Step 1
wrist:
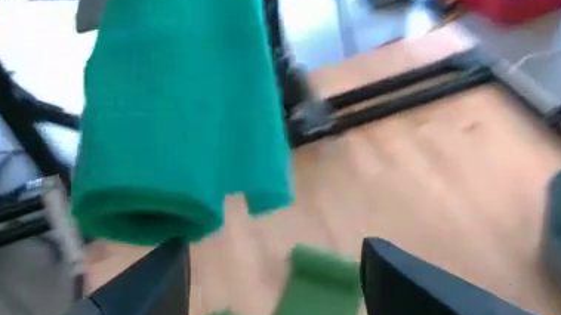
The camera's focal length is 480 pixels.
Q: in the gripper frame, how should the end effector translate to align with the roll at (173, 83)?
2.5 centimeters left, 3.6 centimeters up

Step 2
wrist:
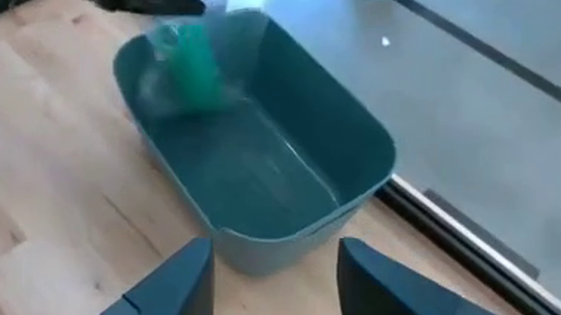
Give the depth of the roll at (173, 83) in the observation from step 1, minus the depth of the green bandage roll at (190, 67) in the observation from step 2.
-41.9 centimeters

